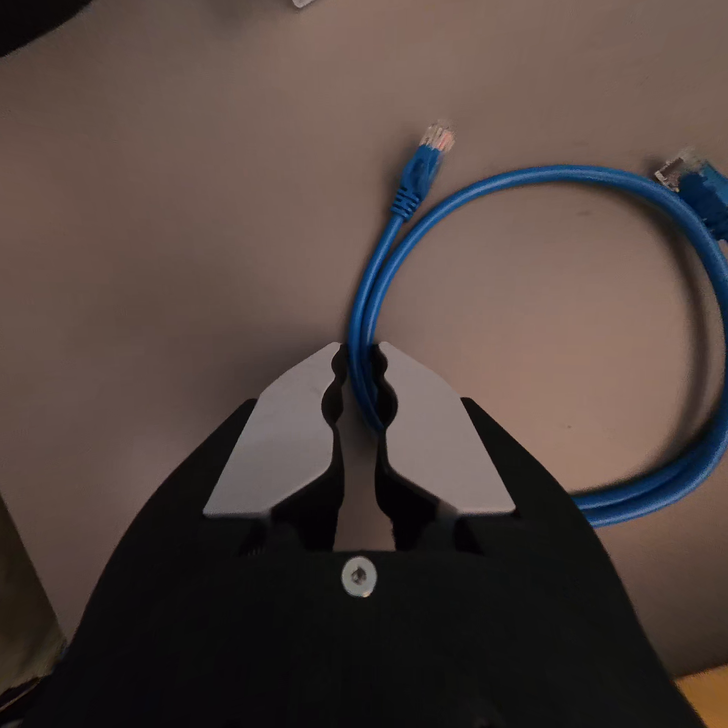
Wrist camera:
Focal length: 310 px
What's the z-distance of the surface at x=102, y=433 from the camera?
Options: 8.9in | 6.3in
6.3in
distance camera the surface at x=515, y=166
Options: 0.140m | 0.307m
0.140m
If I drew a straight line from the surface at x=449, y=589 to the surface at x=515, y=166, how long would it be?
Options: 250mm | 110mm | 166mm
166mm
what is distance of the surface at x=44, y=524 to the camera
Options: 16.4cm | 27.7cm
16.4cm
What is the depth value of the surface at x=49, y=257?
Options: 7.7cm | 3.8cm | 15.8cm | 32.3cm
15.8cm
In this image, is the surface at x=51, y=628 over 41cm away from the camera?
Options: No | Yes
No
